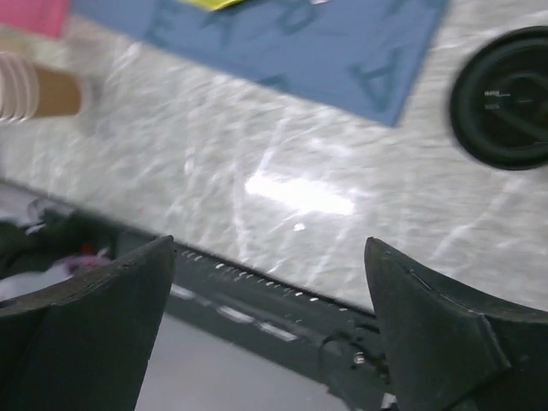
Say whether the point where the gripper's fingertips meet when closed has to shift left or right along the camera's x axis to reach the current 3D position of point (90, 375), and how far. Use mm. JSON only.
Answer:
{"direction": "left", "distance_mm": 43}

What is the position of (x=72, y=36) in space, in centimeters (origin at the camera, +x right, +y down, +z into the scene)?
(-32.6, -26.3, 52.2)

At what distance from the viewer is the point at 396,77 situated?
325mm

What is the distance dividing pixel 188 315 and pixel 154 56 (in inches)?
14.89

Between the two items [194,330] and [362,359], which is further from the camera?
[194,330]

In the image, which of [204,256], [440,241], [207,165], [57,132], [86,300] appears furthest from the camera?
[57,132]

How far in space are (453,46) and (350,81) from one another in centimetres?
9.6

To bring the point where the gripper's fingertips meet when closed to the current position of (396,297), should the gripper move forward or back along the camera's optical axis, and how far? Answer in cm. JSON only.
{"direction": "back", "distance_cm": 4.0}

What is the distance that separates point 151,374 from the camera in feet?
1.929

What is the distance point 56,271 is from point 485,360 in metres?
0.783

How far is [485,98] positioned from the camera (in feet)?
0.703

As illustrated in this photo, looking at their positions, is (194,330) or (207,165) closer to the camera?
(207,165)

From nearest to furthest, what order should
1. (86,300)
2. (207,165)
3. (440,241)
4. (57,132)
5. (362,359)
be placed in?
(86,300) → (440,241) → (362,359) → (207,165) → (57,132)

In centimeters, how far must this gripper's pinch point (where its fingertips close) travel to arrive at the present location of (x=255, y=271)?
30.9

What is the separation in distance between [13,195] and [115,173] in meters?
0.327

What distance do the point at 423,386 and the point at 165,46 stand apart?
1.562 ft

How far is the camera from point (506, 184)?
304 mm

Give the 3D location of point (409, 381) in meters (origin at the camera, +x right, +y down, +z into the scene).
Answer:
(0.038, 0.052, 0.098)

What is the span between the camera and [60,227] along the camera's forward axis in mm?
570

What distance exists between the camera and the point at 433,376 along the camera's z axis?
8.2 centimetres

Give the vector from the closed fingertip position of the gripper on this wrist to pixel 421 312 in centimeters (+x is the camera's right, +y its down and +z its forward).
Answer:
(4.3, 1.0, -6.0)

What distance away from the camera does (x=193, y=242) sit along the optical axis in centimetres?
48.9

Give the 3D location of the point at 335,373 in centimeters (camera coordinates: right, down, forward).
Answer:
(6.8, 21.1, 41.6)

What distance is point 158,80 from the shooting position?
0.461 meters

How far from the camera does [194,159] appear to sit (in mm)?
459

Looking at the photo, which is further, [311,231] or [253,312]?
[253,312]

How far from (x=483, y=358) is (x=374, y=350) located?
0.359 metres
